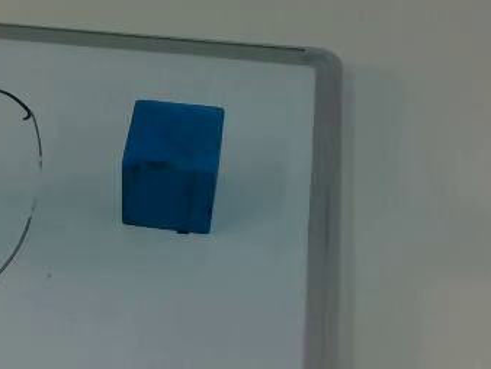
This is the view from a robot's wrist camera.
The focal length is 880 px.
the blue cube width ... 49 mm
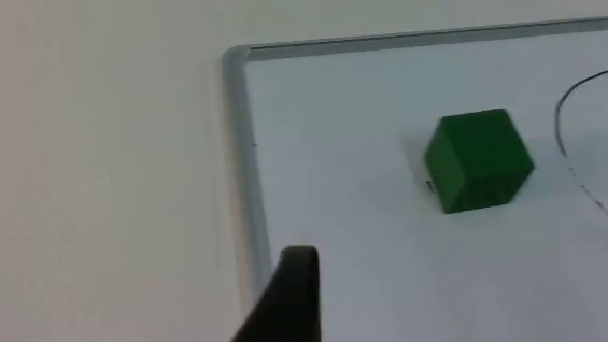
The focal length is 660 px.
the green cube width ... 71 mm
